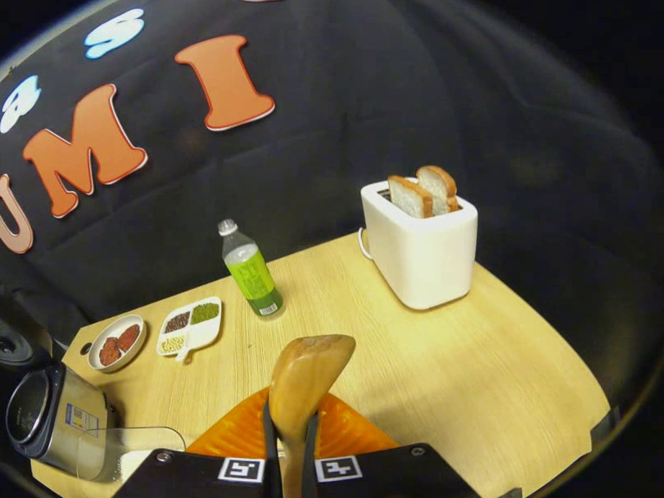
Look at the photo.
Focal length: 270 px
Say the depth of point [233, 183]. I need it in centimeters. 57.9
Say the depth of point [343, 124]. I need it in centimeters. 58.0
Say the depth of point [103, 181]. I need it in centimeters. 46.1
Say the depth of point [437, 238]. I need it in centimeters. 30.8
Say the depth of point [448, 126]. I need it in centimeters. 63.3
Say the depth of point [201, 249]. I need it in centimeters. 63.0
